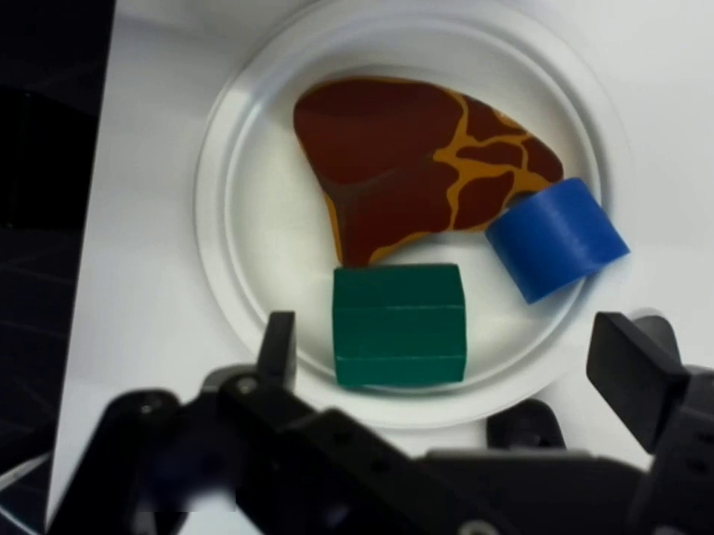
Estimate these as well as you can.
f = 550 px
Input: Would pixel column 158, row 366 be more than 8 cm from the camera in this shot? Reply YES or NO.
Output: YES
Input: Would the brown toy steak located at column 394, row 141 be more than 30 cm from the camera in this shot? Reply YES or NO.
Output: NO
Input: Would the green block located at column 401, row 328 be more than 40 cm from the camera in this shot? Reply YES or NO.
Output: NO
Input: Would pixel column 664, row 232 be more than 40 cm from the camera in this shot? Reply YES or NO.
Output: NO
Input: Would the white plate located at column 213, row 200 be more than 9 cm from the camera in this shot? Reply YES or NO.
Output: YES
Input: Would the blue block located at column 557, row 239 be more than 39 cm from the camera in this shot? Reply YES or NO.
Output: NO
